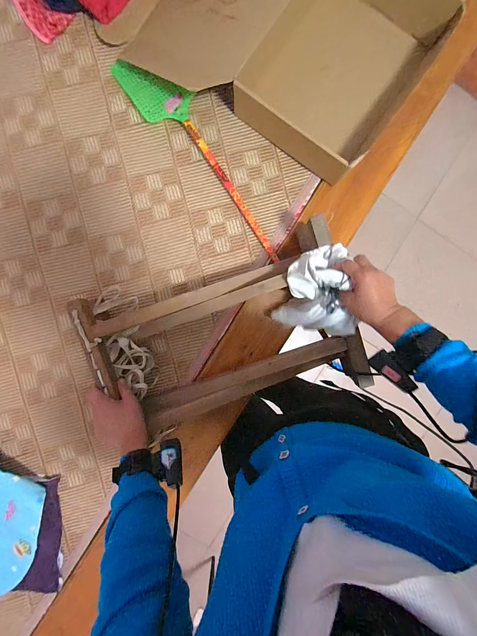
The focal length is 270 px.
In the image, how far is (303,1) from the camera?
19.85 inches

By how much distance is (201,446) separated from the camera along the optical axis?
606 mm

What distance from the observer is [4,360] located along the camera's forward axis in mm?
597

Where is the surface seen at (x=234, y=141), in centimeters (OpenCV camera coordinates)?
(-0.9, -37.7, 58.5)

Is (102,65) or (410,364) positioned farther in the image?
(102,65)

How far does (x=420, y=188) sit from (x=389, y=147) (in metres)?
1.085

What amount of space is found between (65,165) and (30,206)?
11.4cm

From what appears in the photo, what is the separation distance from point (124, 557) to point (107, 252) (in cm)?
52.2

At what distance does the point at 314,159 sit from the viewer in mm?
583

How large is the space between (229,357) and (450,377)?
39.0 cm

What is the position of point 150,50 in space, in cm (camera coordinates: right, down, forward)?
(-17.5, -52.8, 54.2)

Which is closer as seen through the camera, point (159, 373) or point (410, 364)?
point (410, 364)

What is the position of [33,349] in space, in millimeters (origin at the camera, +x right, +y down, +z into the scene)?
(-442, 67, 591)

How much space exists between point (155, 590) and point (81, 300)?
0.436 m

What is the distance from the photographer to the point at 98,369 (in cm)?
51.1

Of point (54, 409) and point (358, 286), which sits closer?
point (358, 286)

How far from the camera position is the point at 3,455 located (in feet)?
1.918

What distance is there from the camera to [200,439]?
603 millimetres

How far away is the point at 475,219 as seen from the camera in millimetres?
1832

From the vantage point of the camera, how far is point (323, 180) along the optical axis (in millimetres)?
584

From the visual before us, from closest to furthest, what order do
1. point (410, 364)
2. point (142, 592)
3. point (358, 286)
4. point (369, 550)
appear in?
point (369, 550) < point (142, 592) < point (410, 364) < point (358, 286)

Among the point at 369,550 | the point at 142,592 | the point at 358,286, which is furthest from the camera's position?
the point at 358,286

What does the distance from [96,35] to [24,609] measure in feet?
4.037
